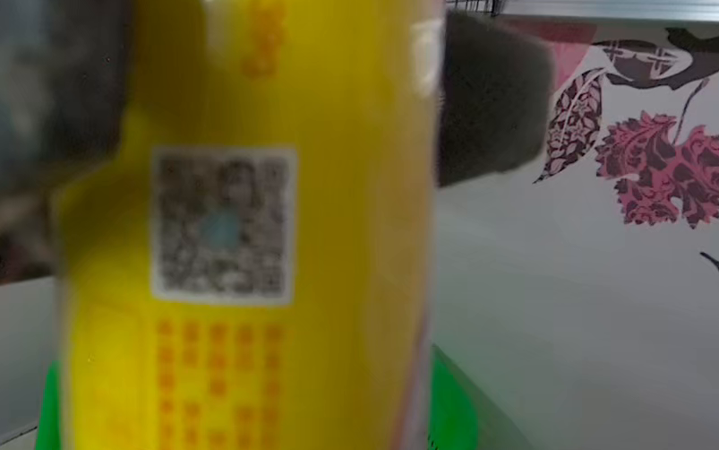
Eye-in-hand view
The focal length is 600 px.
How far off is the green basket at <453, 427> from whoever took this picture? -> 53.4 centimeters
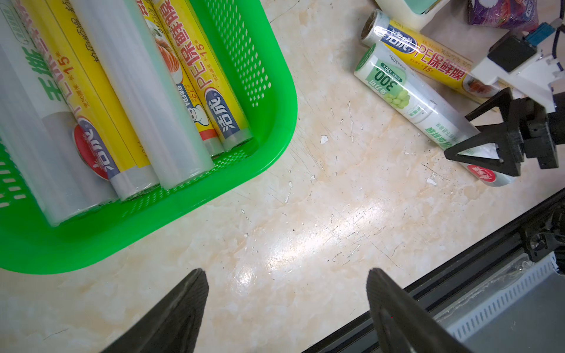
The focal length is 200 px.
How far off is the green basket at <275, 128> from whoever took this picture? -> 18.7 centimeters
